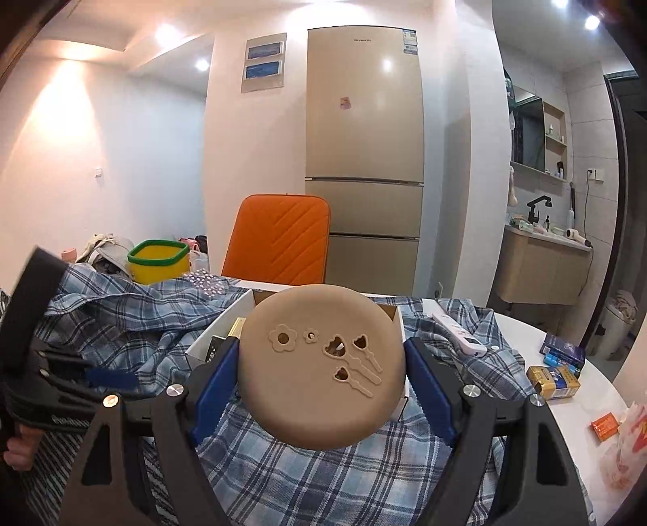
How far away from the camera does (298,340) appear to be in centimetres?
10.8

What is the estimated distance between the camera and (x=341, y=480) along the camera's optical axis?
0.153 meters

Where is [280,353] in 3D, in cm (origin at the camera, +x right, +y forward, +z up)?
(-1.9, 10.5, -3.6)

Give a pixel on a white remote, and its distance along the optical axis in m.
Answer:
(455, 334), 0.311 m

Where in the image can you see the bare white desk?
[582, 401]

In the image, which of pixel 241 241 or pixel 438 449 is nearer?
pixel 438 449

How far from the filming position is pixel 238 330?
0.302m

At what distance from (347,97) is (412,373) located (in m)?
1.129

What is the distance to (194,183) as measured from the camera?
114.74 inches

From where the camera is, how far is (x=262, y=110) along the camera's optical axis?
1.403 metres

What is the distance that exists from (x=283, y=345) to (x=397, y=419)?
0.177 metres

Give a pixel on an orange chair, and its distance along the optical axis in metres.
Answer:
[279, 239], 0.715 metres

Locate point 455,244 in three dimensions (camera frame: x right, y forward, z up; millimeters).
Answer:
(701, 1186, 149)

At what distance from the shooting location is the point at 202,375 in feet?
0.264

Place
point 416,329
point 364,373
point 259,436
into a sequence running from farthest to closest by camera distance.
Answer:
1. point 416,329
2. point 259,436
3. point 364,373

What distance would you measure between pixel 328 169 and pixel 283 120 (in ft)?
2.455

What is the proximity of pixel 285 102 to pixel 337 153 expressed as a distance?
795 millimetres

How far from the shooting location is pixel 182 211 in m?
2.841

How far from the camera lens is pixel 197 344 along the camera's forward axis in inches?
10.32

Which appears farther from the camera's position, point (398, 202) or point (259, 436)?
point (398, 202)
